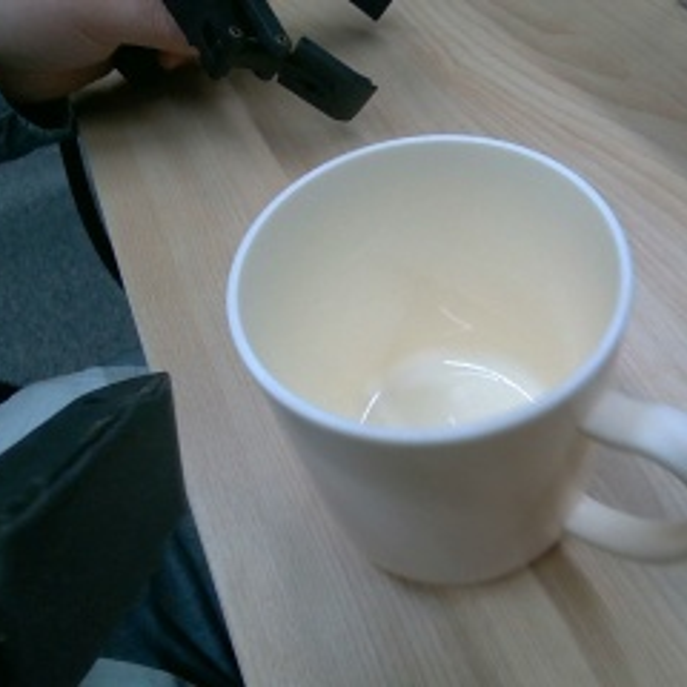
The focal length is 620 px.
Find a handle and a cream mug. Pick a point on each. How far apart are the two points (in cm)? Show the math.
Handle: at (648, 430), depth: about 11.2 cm
Cream mug: at (433, 273), depth: about 17.7 cm
Difference across the image: about 5.2 cm
Depth difference = 17.7 - 11.2 = 6.5 cm
Total distance = sqrt(difference across the image^2 + depth difference^2) = sqrt(5.2^2 + 6.5^2) = 8.3 cm
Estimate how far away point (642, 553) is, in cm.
14.2
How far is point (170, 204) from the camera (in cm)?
28.5
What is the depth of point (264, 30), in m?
0.256
